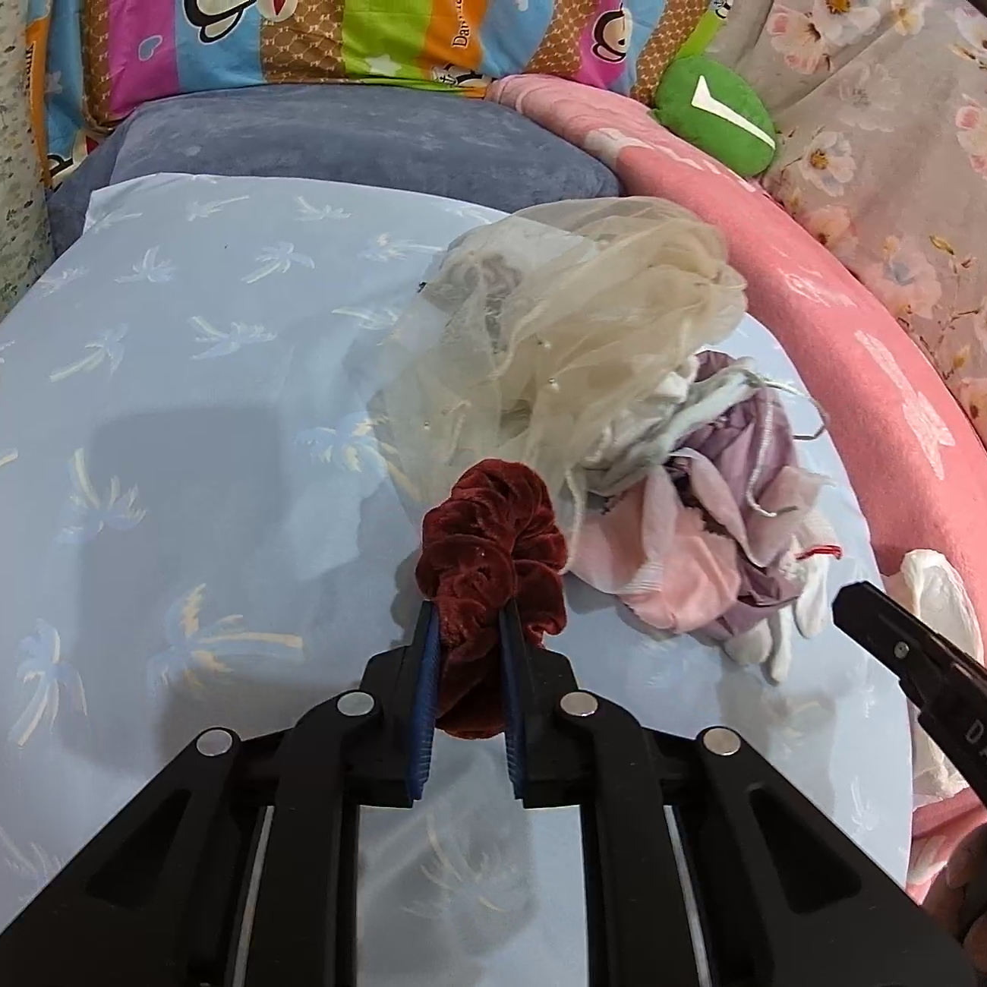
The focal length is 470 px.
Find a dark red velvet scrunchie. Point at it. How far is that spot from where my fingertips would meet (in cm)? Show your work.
Where the fingertips would meet: pixel (471, 616), depth ≈ 13.1 cm
Dark red velvet scrunchie: pixel (493, 543), depth ≈ 12.3 cm
Ahead = object depth − fingertip depth = 12.3 − 13.1 = -0.8 cm
Right of the fingertips ≈ 0.6 cm
Down from the fingertips ≈ -2.2 cm
Distance = √(ahead² + right² + down²) = √((-0.8)² + 0.6² + (-2.2)²) = 2.4 cm
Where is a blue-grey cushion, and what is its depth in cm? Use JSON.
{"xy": [480, 152], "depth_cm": 48.2}
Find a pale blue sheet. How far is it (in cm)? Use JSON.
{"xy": [151, 529], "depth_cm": 14.9}
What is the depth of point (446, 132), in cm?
49.9
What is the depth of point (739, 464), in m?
0.189
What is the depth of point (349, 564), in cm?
16.6
